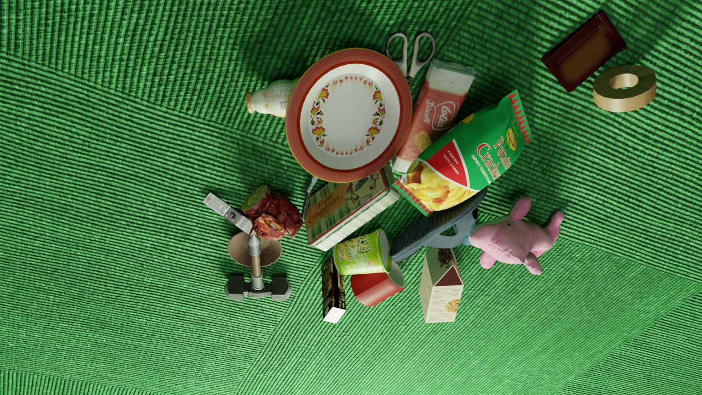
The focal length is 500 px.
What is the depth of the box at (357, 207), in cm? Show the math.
Opposite edges: (306, 233), (392, 172)
Actual span: about 20.2 cm
Span in pixels = sqrt((392 - 306)^2 + (233 - 172)^2) = 105 px
Distance from the camera = focal length * actual span / span in pixels = 500 * 20.2 / 105 = 96.2 cm
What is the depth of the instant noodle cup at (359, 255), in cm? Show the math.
Opposite edges: (333, 252), (389, 252)
Actual span: about 12.3 cm
Span in pixels = 389 - 333 = 56 px
Distance from the camera = focal length * actual span / span in pixels = 500 * 12.3 / 56 = 109.8 cm
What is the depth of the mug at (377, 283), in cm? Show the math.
Opposite edges: (353, 293), (403, 276)
Actual span: about 12.4 cm
Span in pixels = sqrt((403 - 353)^2 + (293 - 276)^2) = 53 px
Distance from the camera = focal length * actual span / span in pixels = 500 * 12.4 / 53 = 117.0 cm
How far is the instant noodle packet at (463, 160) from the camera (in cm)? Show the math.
Opposite edges: (404, 197), (523, 106)
Actual span: about 26.9 cm
Span in pixels = sqrt((523 - 404)^2 + (197 - 106)^2) = 150 px
Distance from the camera = focal length * actual span / span in pixels = 500 * 26.9 / 150 = 89.7 cm
